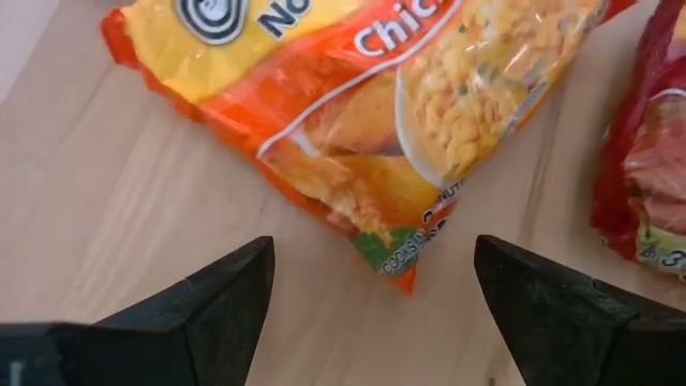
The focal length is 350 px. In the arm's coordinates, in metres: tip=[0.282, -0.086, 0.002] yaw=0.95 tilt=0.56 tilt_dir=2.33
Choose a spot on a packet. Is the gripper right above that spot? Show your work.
Packet: pixel (368, 94)
Where the gripper would land: (377, 256)
Error right in the picture ≈ -0.007 m
Error up in the picture ≈ 0.041 m
Picture right, in the arm's axes = (cos(yaw), sin(yaw)) = (cos(0.95), sin(0.95)) = (0.582, 0.813)
Picture up, in the arm's axes = (-sin(yaw), cos(yaw)) = (-0.813, 0.582)
Move = error right × picture right + error up × picture up = -0.007 × (0.582, 0.813) + 0.041 × (-0.813, 0.582) = (-0.037, 0.018) m
Target = tip + move = (0.282, -0.086) + (-0.037, 0.018) = (0.245, -0.068) m
Distance to move = √((-0.037)² + 0.018²) = 0.041 m
Lined up (within 0.02 m)? 0.041 ≥ 0.02, so no
